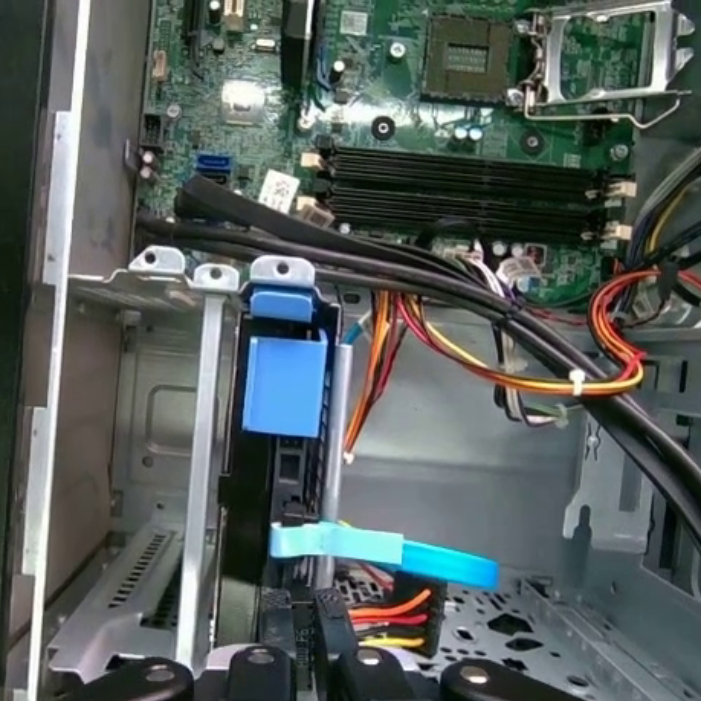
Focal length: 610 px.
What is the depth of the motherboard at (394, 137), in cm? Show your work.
True size: about 24.5 cm
Edges: (144, 113), (629, 160)
Apparent size = sqrt((629 - 144)^2 + (160 - 113)^2) = 487 px
Depth = focal length * true size / apparent size = 610 * 24.5 / 487 = 30.7 cm
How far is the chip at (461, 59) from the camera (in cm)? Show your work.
True size: about 4.1 cm
Edges: (427, 57), (509, 63)
Apparent size = sqrt((509 - 427)^2 + (63 - 57)^2) = 82 px
Depth = focal length * true size / apparent size = 610 * 4.1 / 82 = 30.5 cm
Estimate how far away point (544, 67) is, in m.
0.294
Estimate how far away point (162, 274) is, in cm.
16.8
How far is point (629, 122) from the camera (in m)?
0.296
